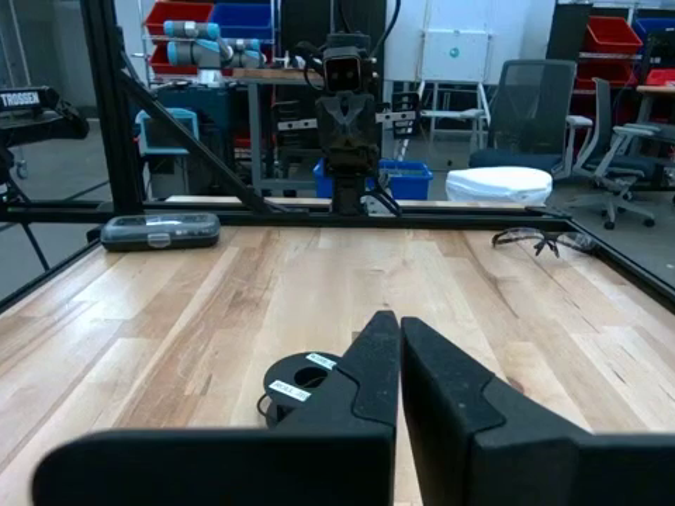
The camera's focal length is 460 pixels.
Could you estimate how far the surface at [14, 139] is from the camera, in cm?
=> 71.3 centimetres
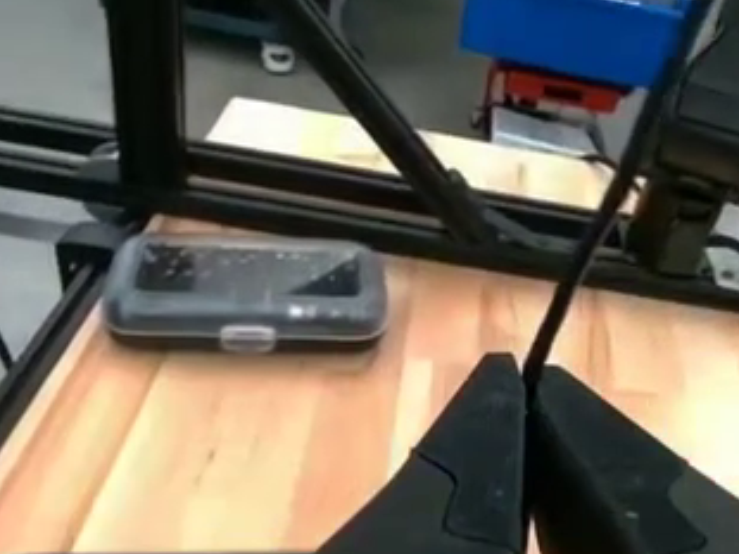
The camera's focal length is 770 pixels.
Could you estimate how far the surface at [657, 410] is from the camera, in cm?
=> 44.4 centimetres
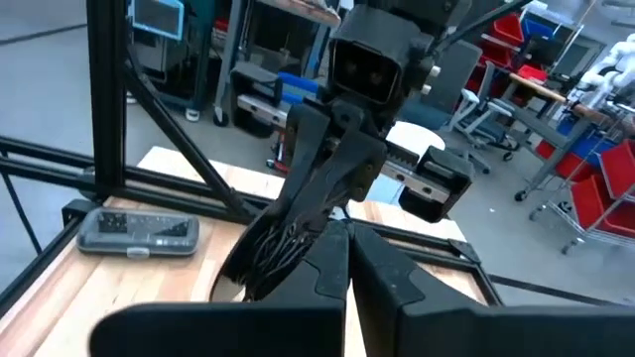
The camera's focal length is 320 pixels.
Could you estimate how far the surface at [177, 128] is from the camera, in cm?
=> 48.6 centimetres
